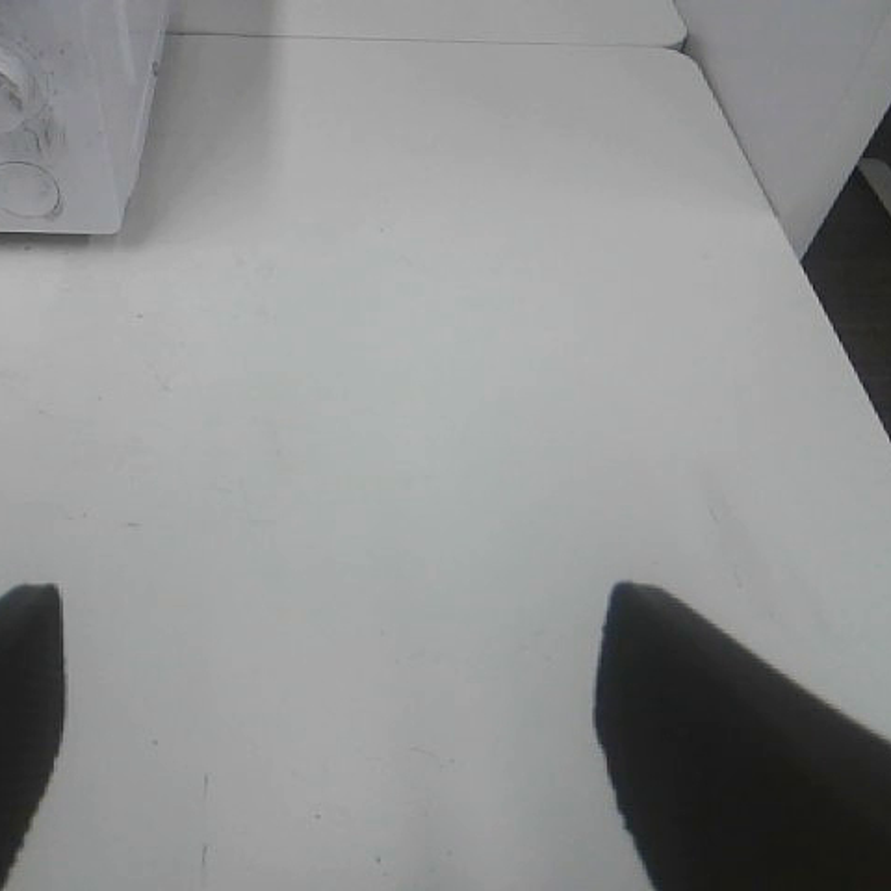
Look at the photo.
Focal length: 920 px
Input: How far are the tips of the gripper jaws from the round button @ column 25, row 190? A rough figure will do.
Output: 427 mm
